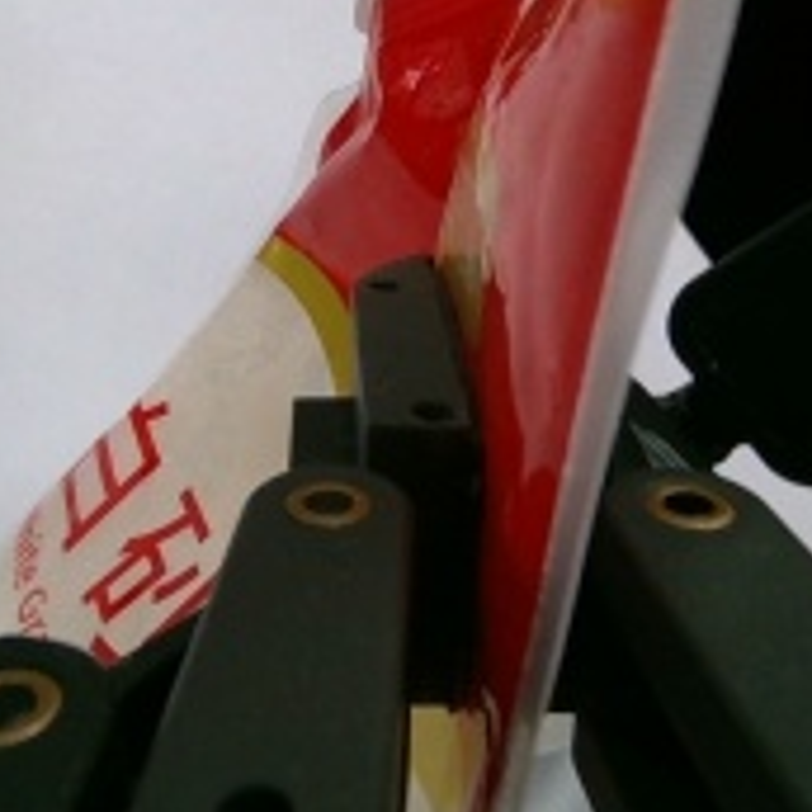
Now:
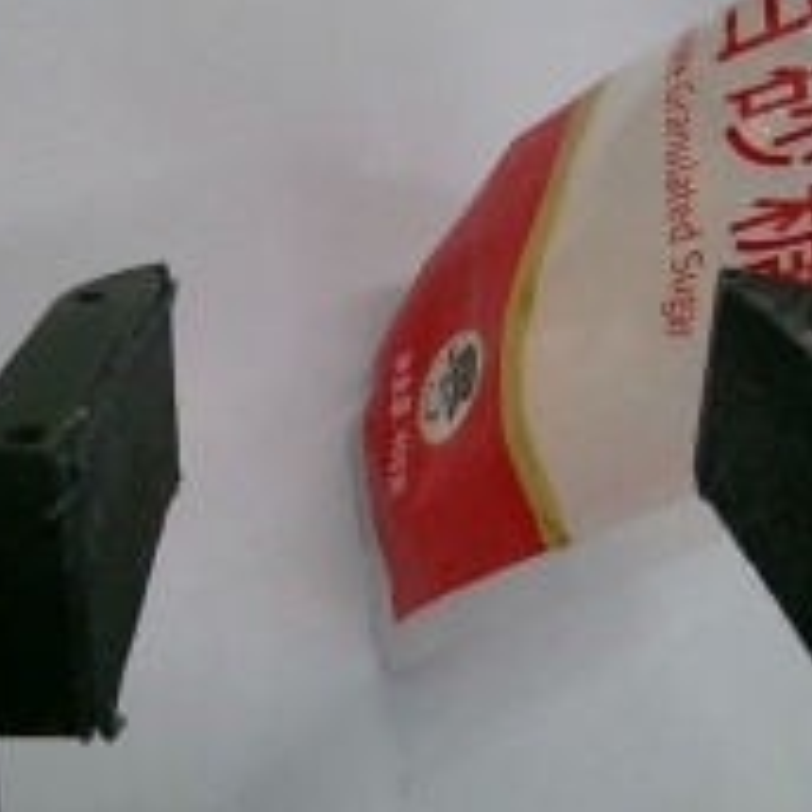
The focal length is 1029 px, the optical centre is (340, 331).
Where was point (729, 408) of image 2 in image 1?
on the gripper
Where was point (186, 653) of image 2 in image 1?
out of view
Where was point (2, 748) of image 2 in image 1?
out of view
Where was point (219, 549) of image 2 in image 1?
out of view
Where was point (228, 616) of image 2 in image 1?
out of view
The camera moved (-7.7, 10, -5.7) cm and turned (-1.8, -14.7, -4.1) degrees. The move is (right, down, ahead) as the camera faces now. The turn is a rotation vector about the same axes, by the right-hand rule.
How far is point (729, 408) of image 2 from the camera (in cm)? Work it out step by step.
Match in image 1: it moves with the camera, so can't triangulate
Depth ≈ 10.0 cm
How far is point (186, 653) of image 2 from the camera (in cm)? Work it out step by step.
Match in image 1: out of view, so can't triangulate
Depth ≈ 18.6 cm
